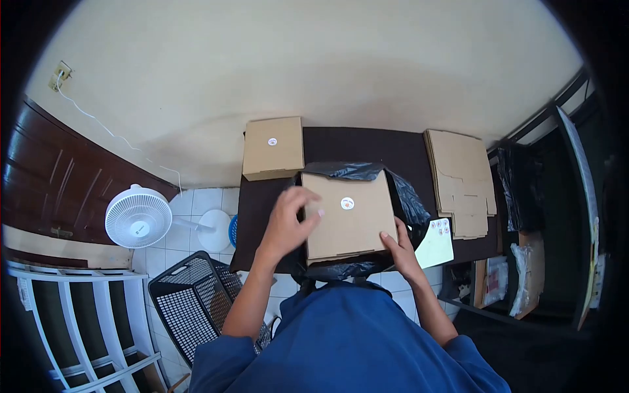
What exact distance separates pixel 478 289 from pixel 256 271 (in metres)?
1.222

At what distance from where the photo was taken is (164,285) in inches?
26.74

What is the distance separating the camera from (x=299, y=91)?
66.6 cm

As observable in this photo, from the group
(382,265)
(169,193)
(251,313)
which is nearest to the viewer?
(251,313)

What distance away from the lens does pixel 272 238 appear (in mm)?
351

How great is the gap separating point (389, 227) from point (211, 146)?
971 mm

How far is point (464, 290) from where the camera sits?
105.6 cm

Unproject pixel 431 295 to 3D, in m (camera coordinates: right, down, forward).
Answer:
(0.255, 0.185, 0.341)

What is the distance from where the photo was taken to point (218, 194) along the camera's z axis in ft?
4.754

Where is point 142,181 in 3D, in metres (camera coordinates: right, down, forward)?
(-1.155, -0.188, 1.019)

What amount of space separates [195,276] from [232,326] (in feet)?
2.140

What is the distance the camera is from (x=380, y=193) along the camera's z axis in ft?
1.474

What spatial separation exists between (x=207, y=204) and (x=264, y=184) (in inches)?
38.78

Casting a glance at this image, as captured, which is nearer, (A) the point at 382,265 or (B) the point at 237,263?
(A) the point at 382,265

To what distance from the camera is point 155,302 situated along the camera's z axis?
59.9 cm

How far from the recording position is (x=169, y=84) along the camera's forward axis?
2.449 ft

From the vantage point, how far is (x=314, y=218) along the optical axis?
374mm

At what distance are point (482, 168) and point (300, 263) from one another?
0.843 metres

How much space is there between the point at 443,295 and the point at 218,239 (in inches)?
67.06

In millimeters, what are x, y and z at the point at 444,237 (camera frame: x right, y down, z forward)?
(493, 109, 619)

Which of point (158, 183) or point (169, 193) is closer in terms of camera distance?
point (158, 183)

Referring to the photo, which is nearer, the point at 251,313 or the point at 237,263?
the point at 251,313

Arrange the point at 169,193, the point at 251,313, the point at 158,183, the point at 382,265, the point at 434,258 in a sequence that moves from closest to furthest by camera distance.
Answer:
the point at 251,313 → the point at 382,265 → the point at 434,258 → the point at 158,183 → the point at 169,193
